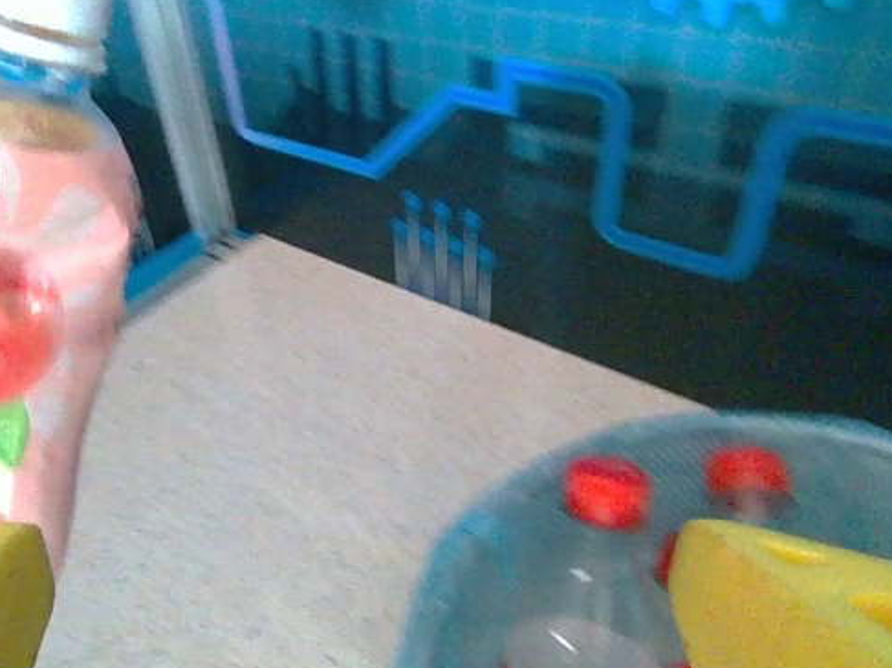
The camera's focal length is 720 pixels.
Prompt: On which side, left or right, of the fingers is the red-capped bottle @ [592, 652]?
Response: right

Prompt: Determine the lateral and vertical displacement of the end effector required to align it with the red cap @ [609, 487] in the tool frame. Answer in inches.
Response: right by 3.7in, down by 4.2in

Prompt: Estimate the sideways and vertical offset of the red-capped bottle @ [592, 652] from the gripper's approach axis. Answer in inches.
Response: right by 3.5in, down by 6.5in

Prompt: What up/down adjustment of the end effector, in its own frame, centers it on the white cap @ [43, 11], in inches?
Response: up by 2.3in

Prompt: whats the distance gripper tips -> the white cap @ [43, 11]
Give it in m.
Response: 0.146m

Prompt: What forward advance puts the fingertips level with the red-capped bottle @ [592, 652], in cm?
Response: 11.0cm

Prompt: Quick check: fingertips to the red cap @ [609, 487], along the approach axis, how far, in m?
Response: 0.136m

